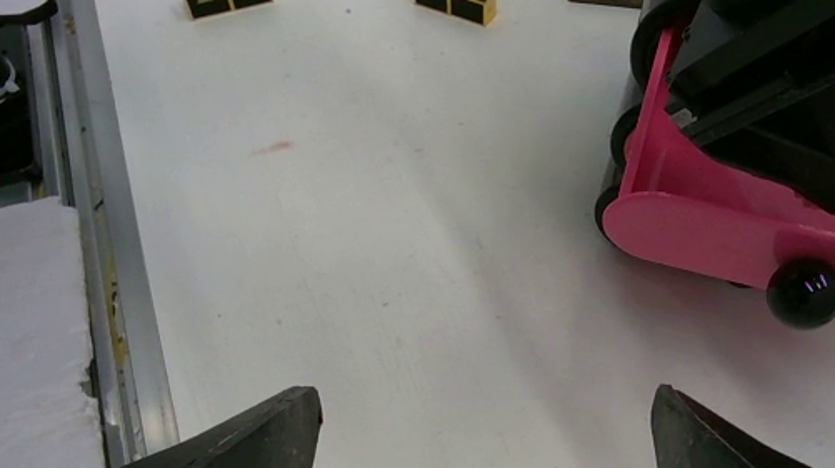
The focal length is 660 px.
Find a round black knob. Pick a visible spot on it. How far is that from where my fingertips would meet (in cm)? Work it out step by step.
Where the fingertips would meet: pixel (484, 405), depth ≈ 14.9 cm
Round black knob: pixel (805, 290), depth ≈ 26.0 cm
Forward = object depth - fingertip depth = 26.0 - 14.9 = 11.1 cm
Right of the fingertips ≈ 12.4 cm
Down from the fingertips ≈ -3.3 cm
Total distance = √(forward² + right² + down²) = √(11.1² + 12.4² + (-3.3)²) = 17.0 cm
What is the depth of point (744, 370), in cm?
40.3
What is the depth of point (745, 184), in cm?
31.3
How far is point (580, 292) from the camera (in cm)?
42.9
